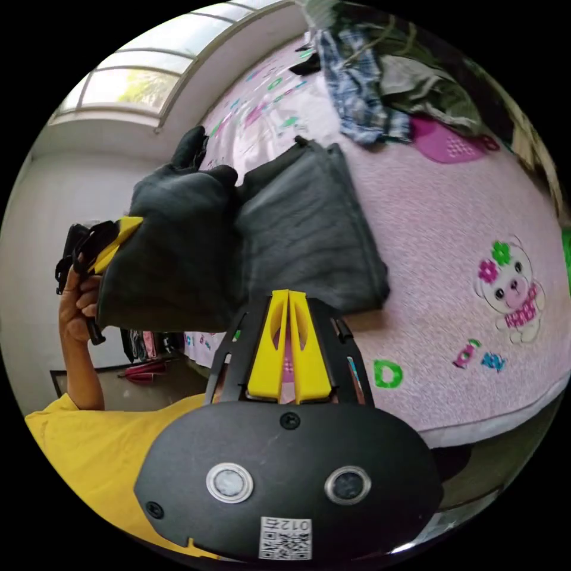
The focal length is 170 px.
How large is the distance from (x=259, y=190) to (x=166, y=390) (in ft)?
7.809

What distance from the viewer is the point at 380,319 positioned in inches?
8.90

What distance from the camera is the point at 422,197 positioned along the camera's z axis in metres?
0.181

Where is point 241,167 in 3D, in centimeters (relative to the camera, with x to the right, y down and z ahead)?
(-16.0, -43.0, 47.8)

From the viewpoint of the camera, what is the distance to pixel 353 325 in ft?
0.828

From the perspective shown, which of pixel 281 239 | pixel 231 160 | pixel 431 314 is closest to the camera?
pixel 431 314

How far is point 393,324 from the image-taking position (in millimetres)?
212

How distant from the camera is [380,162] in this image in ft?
0.705

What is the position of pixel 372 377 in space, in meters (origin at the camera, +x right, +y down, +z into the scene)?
(0.135, 0.136, 0.222)

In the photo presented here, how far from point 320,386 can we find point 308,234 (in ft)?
0.810

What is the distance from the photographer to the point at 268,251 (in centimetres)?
32.6

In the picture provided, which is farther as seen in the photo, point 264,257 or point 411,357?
point 264,257

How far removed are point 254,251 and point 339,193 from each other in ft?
0.684

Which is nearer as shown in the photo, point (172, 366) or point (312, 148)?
point (312, 148)

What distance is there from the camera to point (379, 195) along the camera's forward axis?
22.6cm

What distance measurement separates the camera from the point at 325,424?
0.138 ft

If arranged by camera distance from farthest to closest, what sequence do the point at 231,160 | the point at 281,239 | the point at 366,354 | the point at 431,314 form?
the point at 231,160
the point at 281,239
the point at 366,354
the point at 431,314

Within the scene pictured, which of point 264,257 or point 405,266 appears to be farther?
point 264,257

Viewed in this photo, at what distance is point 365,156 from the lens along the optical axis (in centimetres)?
23.1

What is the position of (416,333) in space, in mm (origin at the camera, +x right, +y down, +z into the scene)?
(184, 60, 190)

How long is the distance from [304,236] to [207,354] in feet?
1.955

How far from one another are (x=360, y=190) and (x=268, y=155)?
321mm

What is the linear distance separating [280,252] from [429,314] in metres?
0.268
